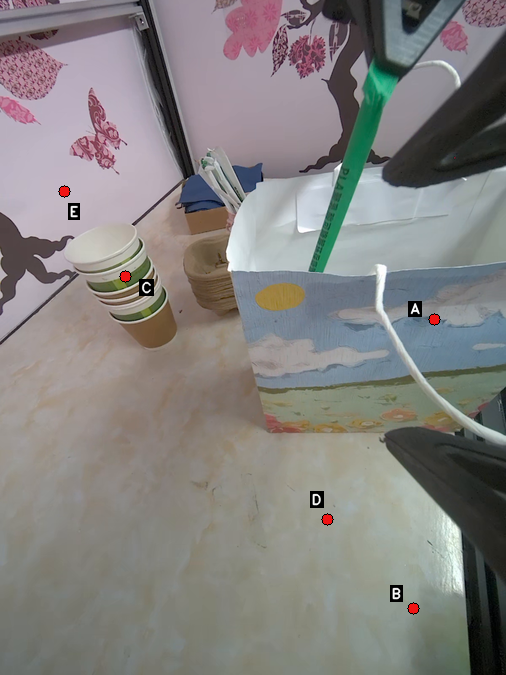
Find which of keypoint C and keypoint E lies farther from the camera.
Keypoint E
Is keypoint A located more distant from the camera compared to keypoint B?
No
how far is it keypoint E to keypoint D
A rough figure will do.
79cm
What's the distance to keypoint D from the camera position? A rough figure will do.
32cm
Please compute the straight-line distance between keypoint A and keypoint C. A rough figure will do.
31cm
